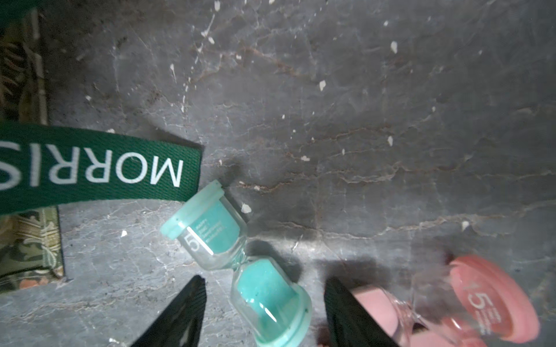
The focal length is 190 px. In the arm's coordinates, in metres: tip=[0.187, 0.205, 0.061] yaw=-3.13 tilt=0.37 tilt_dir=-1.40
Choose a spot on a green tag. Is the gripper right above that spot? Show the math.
Green tag: pixel (60, 165)
Going straight down, the gripper lands at: (274, 238)
Offset right in the image ≈ -0.102 m
Offset up in the image ≈ 0.054 m
Image right, in the arm's axes = (cos(yaw), sin(yaw)) = (cos(-3.13), sin(-3.13)) = (-1.000, -0.012)
Image up, in the arm's axes = (-sin(yaw), cos(yaw)) = (0.012, -1.000)
Move = offset right · image right + offset up · image up = -0.102 · (-1.000, -0.012) + 0.054 · (0.012, -1.000) = (0.103, -0.053) m
New position = tip + move = (0.187, 0.205) + (0.103, -0.053) = (0.290, 0.152) m
Distance to move = √(0.103² + (-0.053)²) = 0.116 m
Lined up (within 0.02 m)? 0.116 ≥ 0.02, so no
